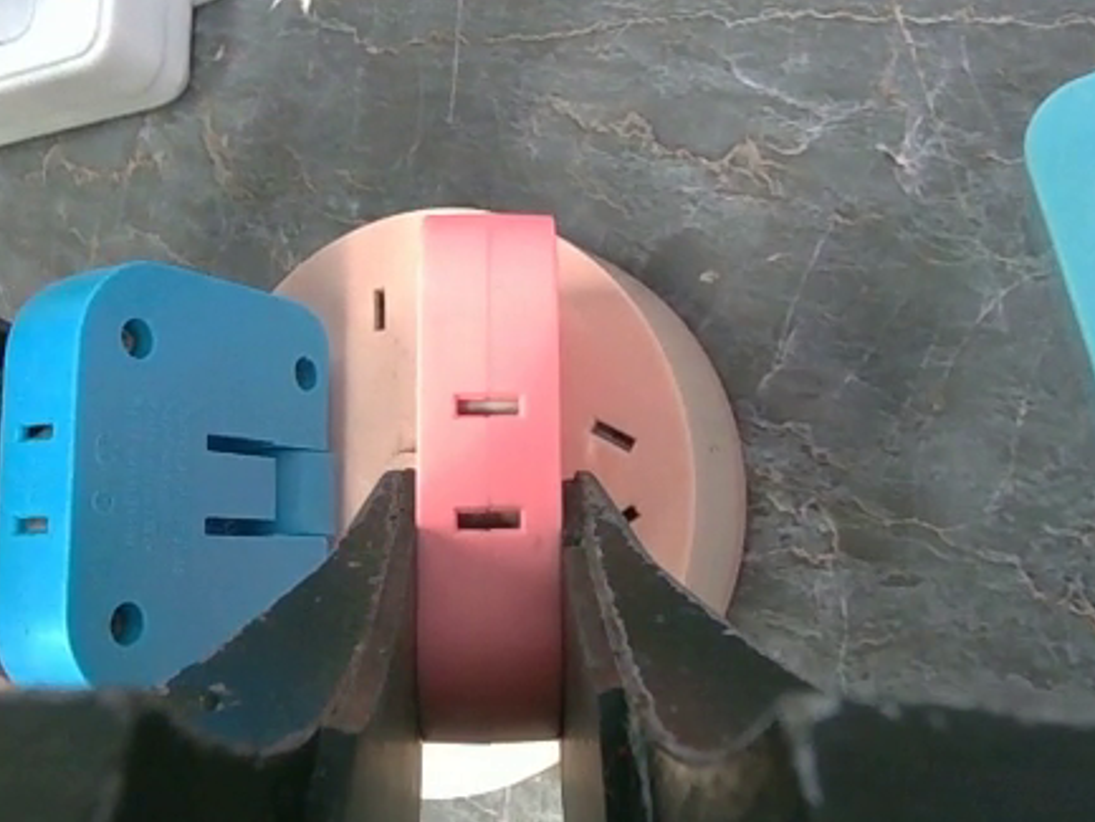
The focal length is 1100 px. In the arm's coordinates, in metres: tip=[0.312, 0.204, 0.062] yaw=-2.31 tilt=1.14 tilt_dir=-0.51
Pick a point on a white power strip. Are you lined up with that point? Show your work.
White power strip: at (67, 51)
Going straight down, the gripper lands at: (635, 515)
Offset right in the image ≈ -0.120 m
Offset up in the image ≈ 0.105 m
Image right, in the arm's axes = (cos(yaw), sin(yaw)) = (cos(-2.31), sin(-2.31)) = (-0.674, -0.739)
Image up, in the arm's axes = (-sin(yaw), cos(yaw)) = (0.739, -0.674)
Move = offset right * image right + offset up * image up = -0.120 * (-0.674, -0.739) + 0.105 * (0.739, -0.674) = (0.158, 0.018) m
Target = tip + move = (0.312, 0.204) + (0.158, 0.018) = (0.470, 0.222) m
Distance to move = sqrt(0.158^2 + 0.018^2) = 0.159 m
Lined up (within 0.02 m)? 0.159 >= 0.02, so no
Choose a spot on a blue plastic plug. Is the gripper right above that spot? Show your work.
Blue plastic plug: at (165, 466)
Going straight down, the gripper lands at: (635, 515)
Offset right in the image ≈ -0.045 m
Offset up in the image ≈ 0.005 m
Image right, in the arm's axes = (cos(yaw), sin(yaw)) = (cos(-2.31), sin(-2.31)) = (-0.674, -0.739)
Image up, in the arm's axes = (-sin(yaw), cos(yaw)) = (0.739, -0.674)
Move = offset right * image right + offset up * image up = -0.045 * (-0.674, -0.739) + 0.005 * (0.739, -0.674) = (0.034, 0.030) m
Target = tip + move = (0.312, 0.204) + (0.034, 0.030) = (0.346, 0.234) m
Distance to move = sqrt(0.034^2 + 0.030^2) = 0.045 m
Lined up (within 0.02 m)? 0.045 >= 0.02, so no
